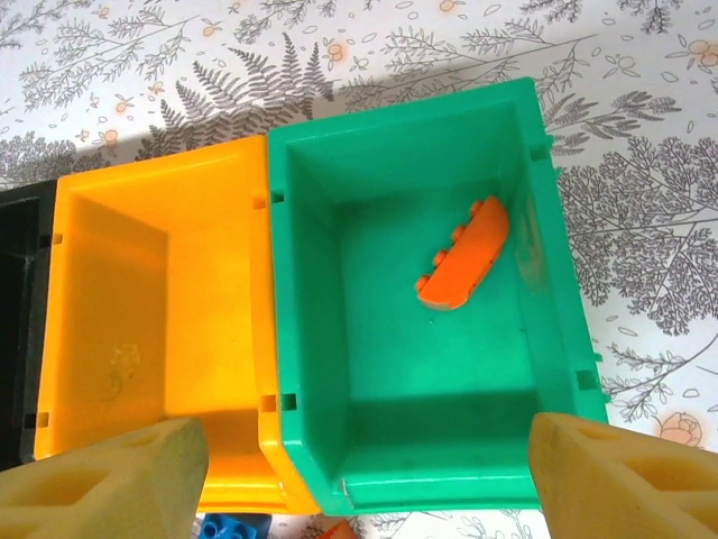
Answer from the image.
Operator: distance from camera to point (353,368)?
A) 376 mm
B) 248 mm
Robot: B
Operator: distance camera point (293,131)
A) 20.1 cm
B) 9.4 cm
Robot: A
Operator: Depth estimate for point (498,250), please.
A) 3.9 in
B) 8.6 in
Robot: B
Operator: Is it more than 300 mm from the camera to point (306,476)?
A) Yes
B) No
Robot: B
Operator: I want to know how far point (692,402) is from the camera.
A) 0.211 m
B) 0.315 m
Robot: A
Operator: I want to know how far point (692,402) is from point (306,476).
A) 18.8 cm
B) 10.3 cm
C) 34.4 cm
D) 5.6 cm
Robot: A
